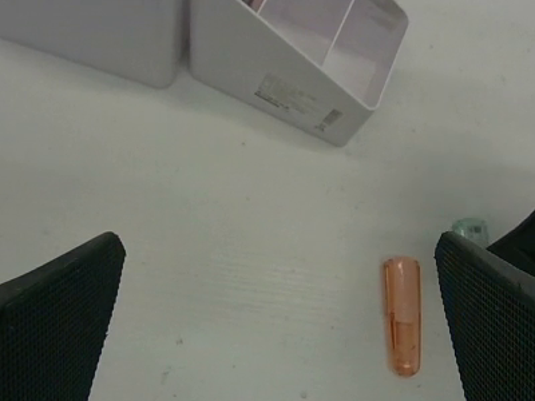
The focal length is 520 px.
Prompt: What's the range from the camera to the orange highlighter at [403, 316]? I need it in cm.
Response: ~37.9 centimeters

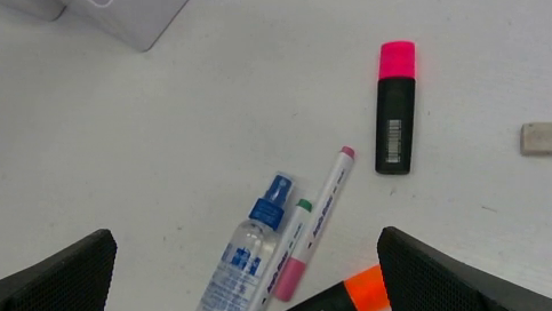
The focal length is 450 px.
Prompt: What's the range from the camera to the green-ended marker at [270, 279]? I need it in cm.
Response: ~32.0 centimeters

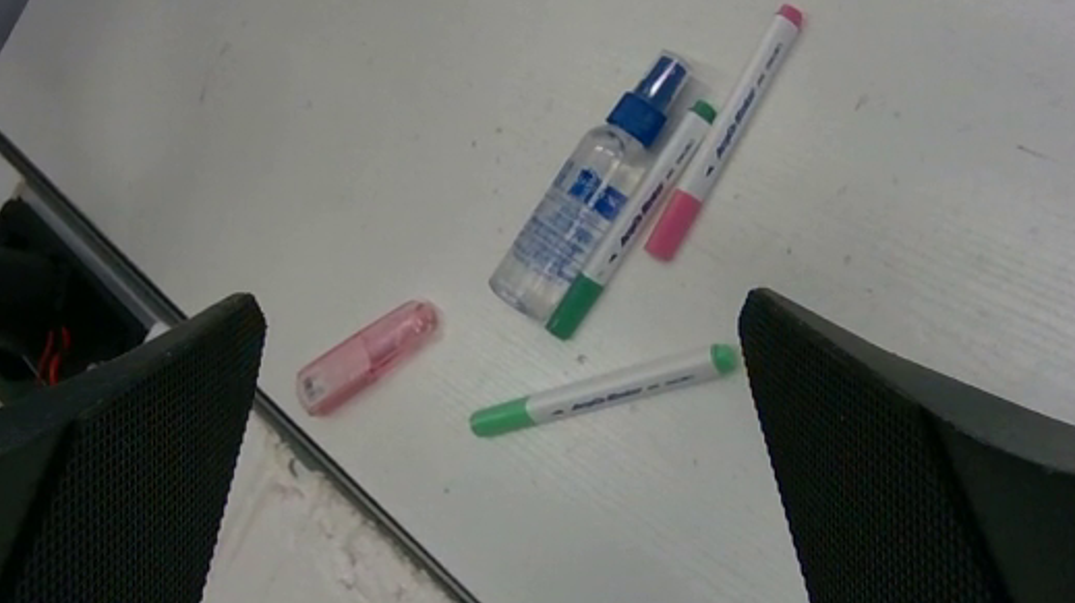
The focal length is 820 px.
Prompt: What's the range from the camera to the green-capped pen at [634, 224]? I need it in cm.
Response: ~35.7 centimeters

